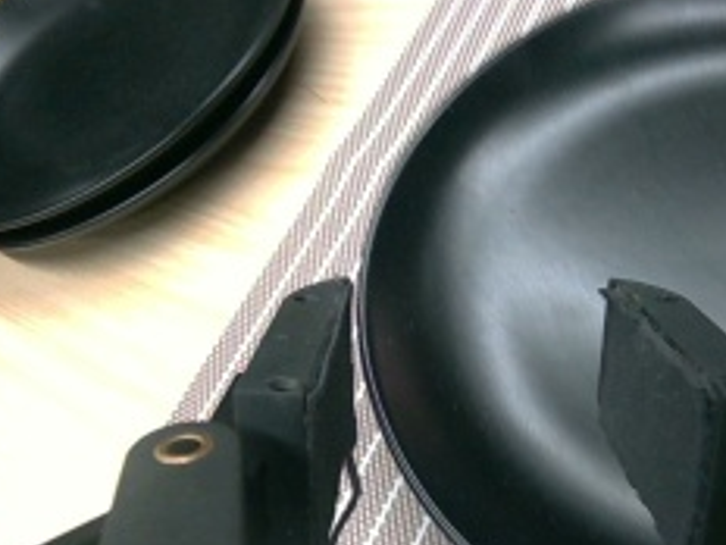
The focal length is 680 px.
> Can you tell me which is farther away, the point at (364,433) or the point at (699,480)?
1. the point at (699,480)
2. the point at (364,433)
2. the point at (364,433)
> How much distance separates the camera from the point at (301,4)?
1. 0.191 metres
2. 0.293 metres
2. 0.293 metres
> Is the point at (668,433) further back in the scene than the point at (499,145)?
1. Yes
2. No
2. No
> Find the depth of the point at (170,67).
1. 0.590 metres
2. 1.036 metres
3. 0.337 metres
3. 0.337 metres
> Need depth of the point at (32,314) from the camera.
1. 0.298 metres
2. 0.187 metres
1. 0.298 metres
